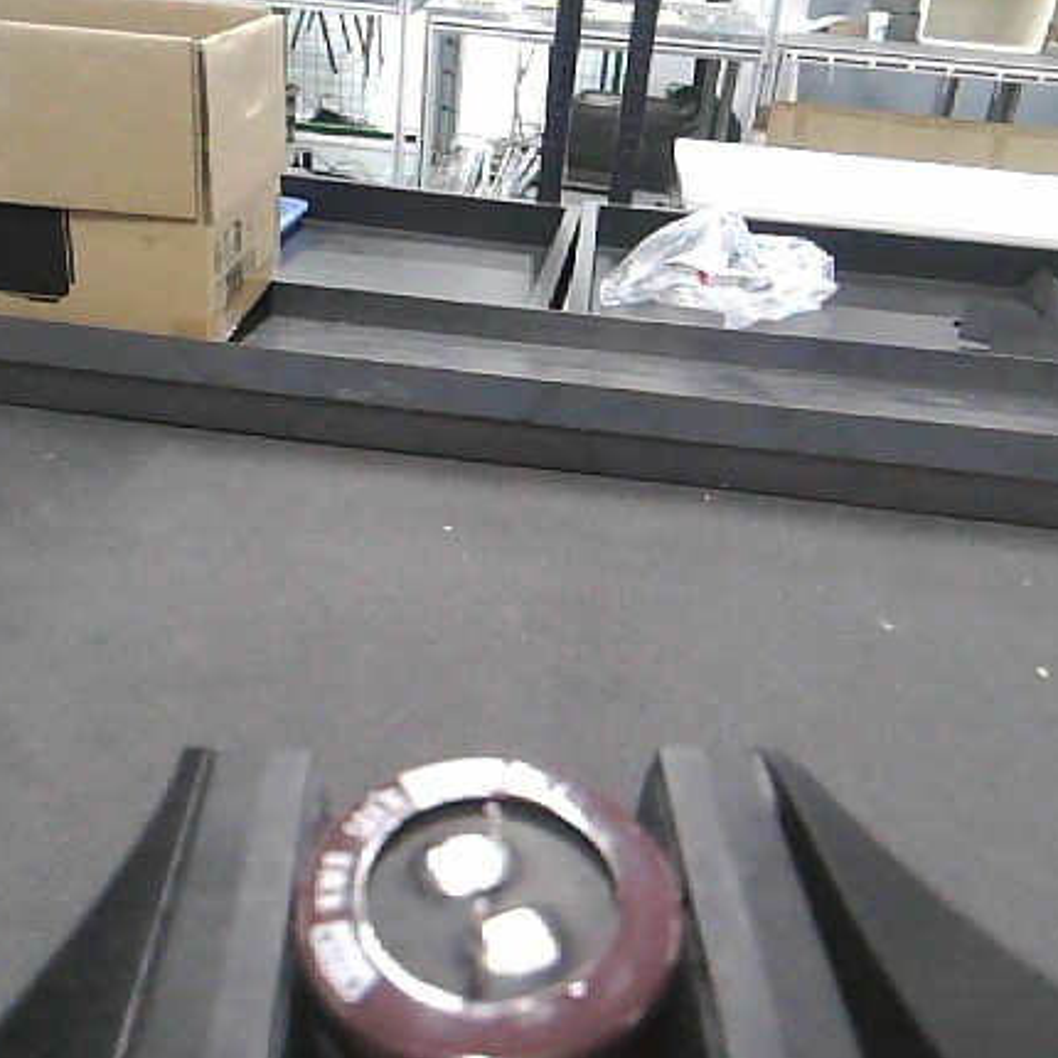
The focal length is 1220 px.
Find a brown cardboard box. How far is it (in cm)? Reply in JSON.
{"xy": [15, 151], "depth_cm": 91.5}
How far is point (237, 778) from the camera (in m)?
0.105
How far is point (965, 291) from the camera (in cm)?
175.0
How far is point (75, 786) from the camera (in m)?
0.607
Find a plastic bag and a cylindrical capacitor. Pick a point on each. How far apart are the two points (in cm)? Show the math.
Plastic bag: at (704, 262), depth ≈ 160.3 cm
Cylindrical capacitor: at (490, 909), depth ≈ 8.9 cm
Offset across the image ≈ 46.0 cm
Depth offset = 160.3 − 8.9 = 151.4 cm
Total distance = √(offset across the image² + depth offset²) = √(46.0² + 151.4²) = 158.2 cm
